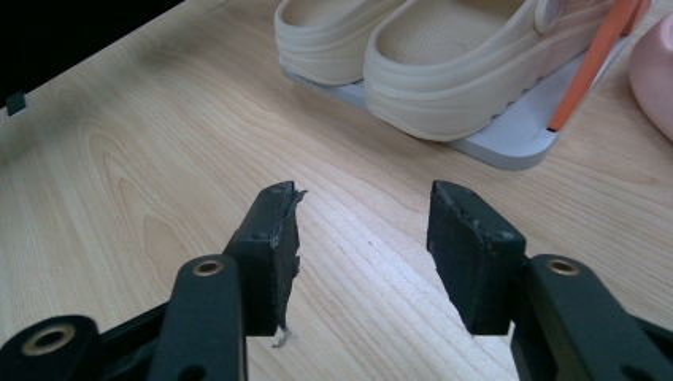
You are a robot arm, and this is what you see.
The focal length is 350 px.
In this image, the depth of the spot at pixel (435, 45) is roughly 230mm.
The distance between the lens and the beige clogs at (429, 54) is 227mm.
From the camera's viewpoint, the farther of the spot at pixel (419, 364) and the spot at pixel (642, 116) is the spot at pixel (642, 116).
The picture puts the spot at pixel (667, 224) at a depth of 173mm.
